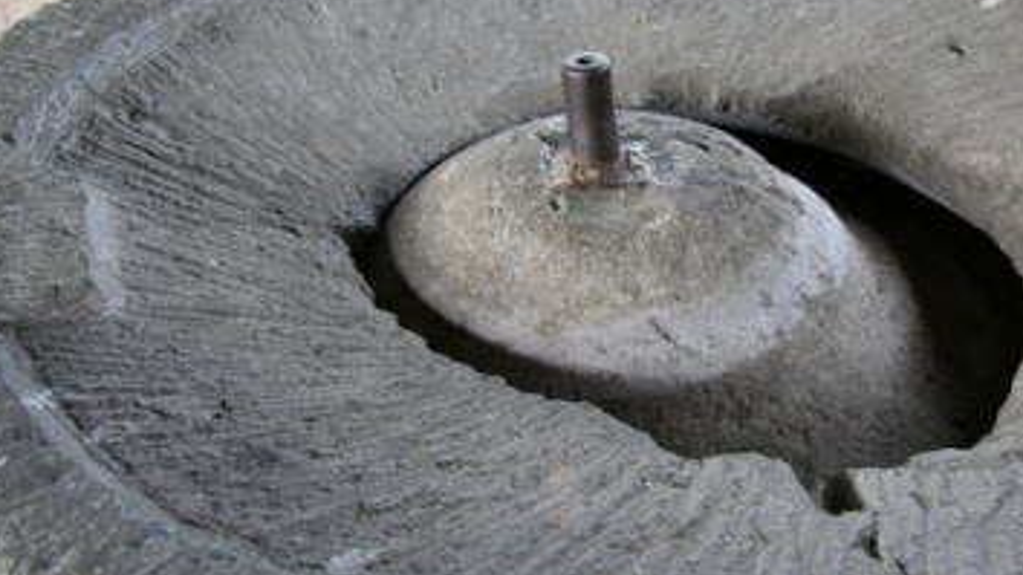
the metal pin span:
7.7 cm.
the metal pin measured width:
2.5 cm.
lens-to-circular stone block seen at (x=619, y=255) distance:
113.7 cm.
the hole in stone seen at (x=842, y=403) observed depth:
116.4 cm.
